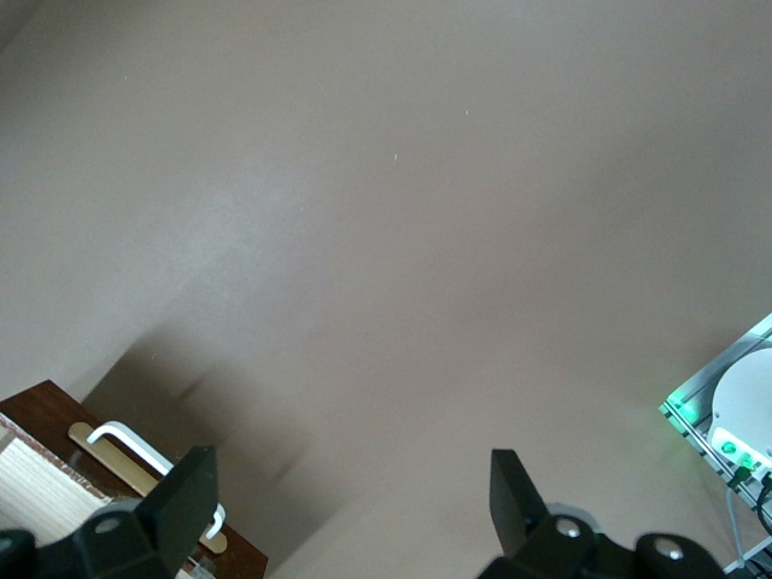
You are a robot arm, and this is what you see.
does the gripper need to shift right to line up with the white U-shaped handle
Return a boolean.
false

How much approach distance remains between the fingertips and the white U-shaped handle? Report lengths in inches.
12.9

